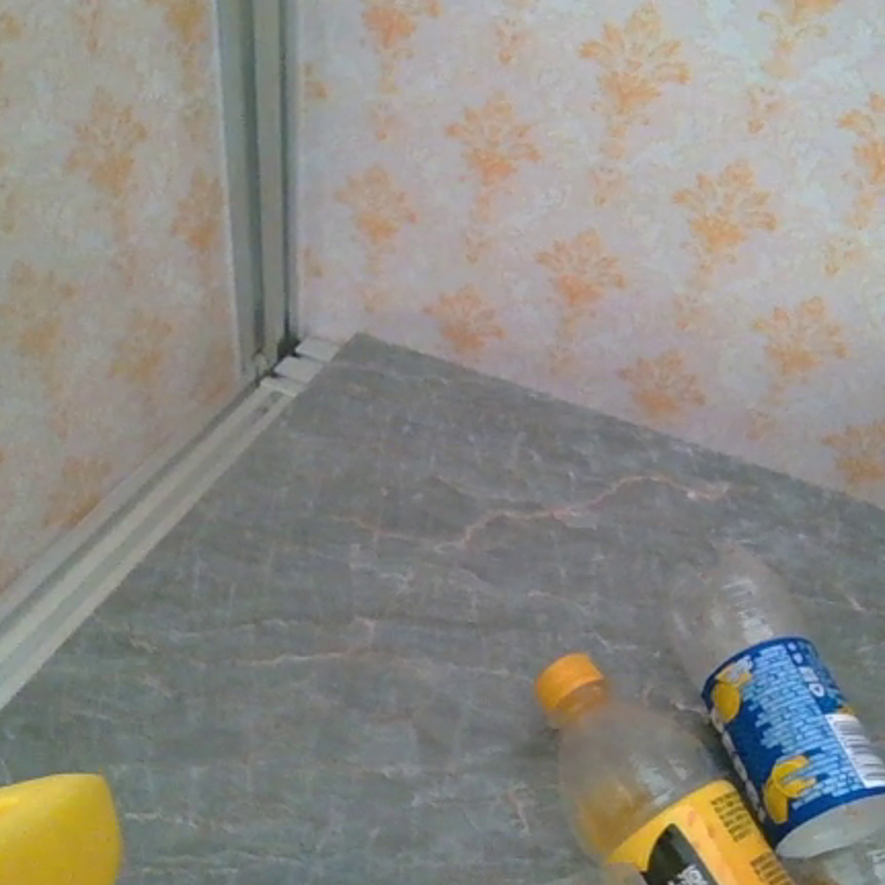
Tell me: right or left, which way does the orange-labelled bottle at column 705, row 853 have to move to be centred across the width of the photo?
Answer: left
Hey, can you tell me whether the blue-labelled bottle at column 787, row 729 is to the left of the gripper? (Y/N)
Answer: N
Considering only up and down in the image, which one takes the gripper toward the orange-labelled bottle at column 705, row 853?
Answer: down
